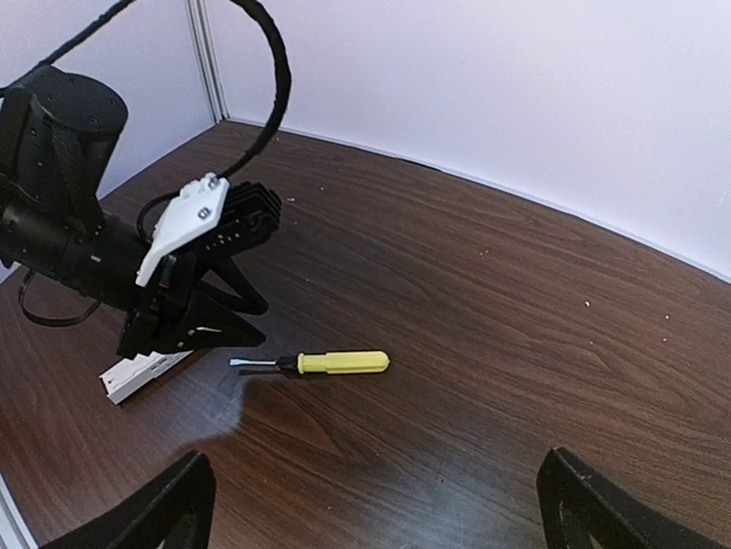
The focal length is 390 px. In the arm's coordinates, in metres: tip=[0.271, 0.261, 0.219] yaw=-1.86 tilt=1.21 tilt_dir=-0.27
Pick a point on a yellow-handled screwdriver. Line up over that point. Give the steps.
Yellow-handled screwdriver: pixel (367, 360)
Where the gripper would land: (390, 547)
Gap right in the image ≈ -0.017 m
Gap up in the image ≈ 0.162 m
Image right, in the arm's axes = (cos(yaw), sin(yaw)) = (cos(-1.86), sin(-1.86)) = (-0.285, -0.958)
Image up, in the arm's axes = (-sin(yaw), cos(yaw)) = (0.958, -0.285)
Move = gap right × image right + gap up × image up = -0.017 × (-0.285, -0.958) + 0.162 × (0.958, -0.285) = (0.160, -0.030) m
New position = tip + move = (0.271, 0.261) + (0.160, -0.030) = (0.431, 0.231) m
Length of the move = √(0.160² + (-0.030)²) = 0.163 m
Lined up already (within 0.02 m)? 0.163 ≥ 0.02, so no
